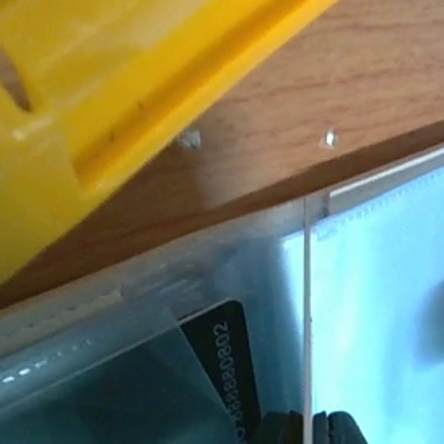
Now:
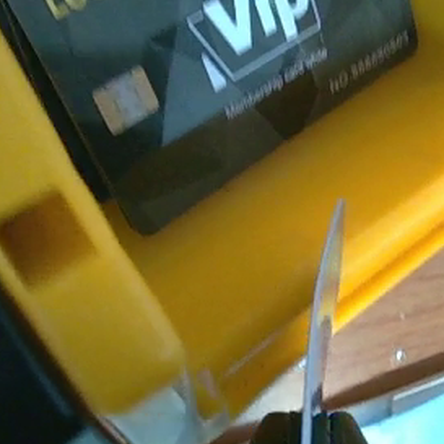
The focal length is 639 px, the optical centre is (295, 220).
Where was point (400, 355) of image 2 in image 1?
[332, 139]
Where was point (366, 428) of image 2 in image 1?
[293, 234]
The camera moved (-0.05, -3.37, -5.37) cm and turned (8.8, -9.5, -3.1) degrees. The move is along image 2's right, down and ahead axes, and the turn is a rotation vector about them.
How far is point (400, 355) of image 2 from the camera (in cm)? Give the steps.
Match in image 1: (332, 139)
Lens distortion: small
With the camera's turn undone = (332, 139) rotated by (-8.8, 9.5, 3.1) degrees = (442, 242)
Parallax in y = 242 − 355 = -113 px
Pixels from centre = 242 − 220 = 22 px
Depth = (focal length × move down − pixels from centre × move ahead) / parallax = (639 × (-3.37) − 22 × (-5.37)) / (-113) = (-2153.43 − (-118.14)) / (-113) = -2035.29 / (-113) = 18.0 cm
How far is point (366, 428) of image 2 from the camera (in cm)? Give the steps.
Match in image 1: (293, 234)
Lens distortion: small
With the camera's turn undone = (293, 234) rotated by (-8.8, 9.5, 3.1) degrees = (397, 337)
Parallax in y = 337 − 428 = -91 px
Pixels from centre = 337 − 220 = 117 px
Depth = (focal length × move down − pixels from centre × move ahead) / parallax = (639 × (-3.37) − 117 × (-5.37)) / (-91) = (-2153.43 − (-628.29)) / (-91) = -1525.14 / (-91) = 16.8 cm
